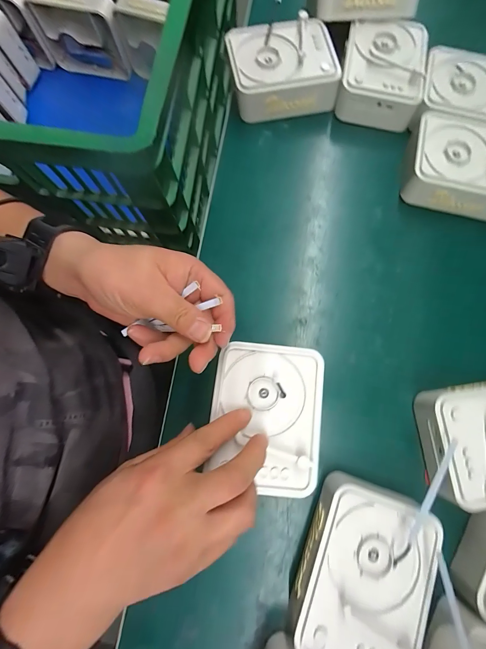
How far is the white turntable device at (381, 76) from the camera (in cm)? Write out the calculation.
Opposite edges: (382, 21), (382, 130)
Real span: about 13.9 cm
Span in pixels = 130 - 21 = 109 px
Focal length: about 290 px
Depth = focal length * real span / span in pixels = 290 * 13.9 / 109 = 37.0 cm
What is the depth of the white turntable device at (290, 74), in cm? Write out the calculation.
Opposite edges: (233, 77), (337, 57)
Real span: about 13.3 cm
Span in pixels = sqrt((337 - 233)^2 + (77 - 57)^2) = 106 px
Depth = focal length * real span / span in pixels = 290 * 13.3 / 106 = 36.4 cm
